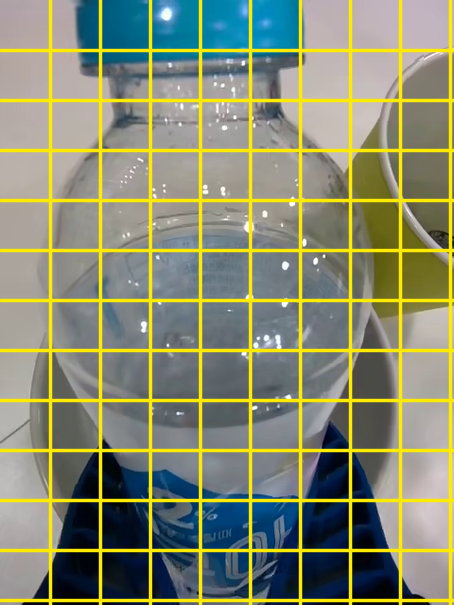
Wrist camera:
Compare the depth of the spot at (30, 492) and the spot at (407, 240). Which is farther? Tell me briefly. That would be the spot at (30, 492).
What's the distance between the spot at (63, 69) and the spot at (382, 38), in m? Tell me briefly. Around 0.496 meters.
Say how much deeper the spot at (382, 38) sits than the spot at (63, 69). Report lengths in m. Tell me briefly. Just about 0.099 meters.
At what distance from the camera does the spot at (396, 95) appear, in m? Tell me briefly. That's 0.280 meters.
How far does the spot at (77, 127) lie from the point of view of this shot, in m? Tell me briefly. That's 0.478 meters.
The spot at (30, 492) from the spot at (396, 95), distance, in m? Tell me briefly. It's about 0.495 meters.
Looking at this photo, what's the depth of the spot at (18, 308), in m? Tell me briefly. The camera is 0.417 meters from the spot at (18, 308).
